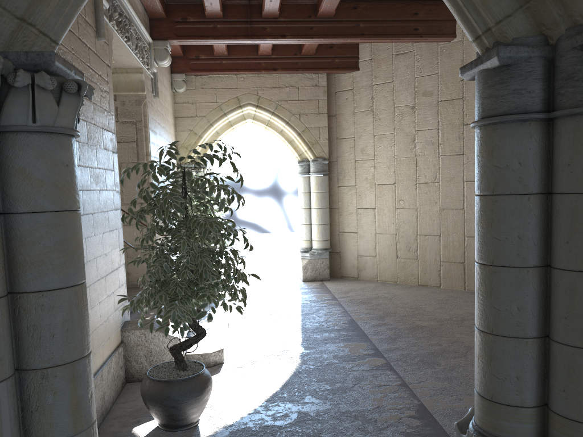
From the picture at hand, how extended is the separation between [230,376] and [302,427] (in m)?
0.97

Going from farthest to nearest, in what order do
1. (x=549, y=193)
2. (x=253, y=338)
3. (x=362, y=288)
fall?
1. (x=362, y=288)
2. (x=253, y=338)
3. (x=549, y=193)

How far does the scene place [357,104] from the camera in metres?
7.04

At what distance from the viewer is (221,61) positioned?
678cm

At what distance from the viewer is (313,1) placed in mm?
5368

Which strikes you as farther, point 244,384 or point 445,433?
point 244,384

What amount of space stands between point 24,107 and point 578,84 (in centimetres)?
157

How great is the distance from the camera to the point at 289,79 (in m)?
7.02

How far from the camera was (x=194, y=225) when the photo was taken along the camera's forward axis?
2.69 metres

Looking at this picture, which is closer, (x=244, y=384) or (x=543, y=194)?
(x=543, y=194)

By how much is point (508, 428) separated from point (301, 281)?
566cm

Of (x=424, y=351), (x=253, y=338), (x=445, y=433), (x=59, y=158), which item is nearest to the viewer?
(x=59, y=158)

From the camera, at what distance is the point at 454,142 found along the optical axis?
6.22 meters

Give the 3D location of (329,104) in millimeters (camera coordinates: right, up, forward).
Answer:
(559, 1992, 7331)

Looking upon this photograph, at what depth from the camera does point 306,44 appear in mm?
6411

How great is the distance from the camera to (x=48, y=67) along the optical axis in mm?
1420

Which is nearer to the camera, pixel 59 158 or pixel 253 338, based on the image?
pixel 59 158

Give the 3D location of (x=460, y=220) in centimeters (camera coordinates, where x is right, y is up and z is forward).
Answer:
(210, 27, 628)

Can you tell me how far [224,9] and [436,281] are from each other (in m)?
4.13

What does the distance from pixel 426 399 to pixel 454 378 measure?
16.8 inches

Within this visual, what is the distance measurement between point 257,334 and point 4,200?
11.2 feet

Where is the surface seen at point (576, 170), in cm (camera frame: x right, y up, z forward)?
(83, 21, 148)

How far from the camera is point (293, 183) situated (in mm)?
9033
